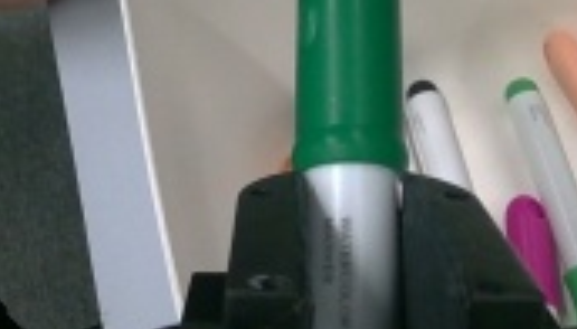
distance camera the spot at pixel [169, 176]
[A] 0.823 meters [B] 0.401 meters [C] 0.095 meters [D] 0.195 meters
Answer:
[D]
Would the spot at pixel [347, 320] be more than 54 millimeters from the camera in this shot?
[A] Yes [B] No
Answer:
[A]
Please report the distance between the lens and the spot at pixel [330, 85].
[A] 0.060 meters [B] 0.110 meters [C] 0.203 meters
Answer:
[B]
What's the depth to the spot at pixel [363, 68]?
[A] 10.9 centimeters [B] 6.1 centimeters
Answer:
[A]
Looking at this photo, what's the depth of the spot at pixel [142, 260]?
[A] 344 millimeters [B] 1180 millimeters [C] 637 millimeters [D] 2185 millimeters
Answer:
[A]
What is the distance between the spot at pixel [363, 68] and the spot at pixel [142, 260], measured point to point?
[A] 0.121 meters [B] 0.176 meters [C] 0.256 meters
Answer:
[C]
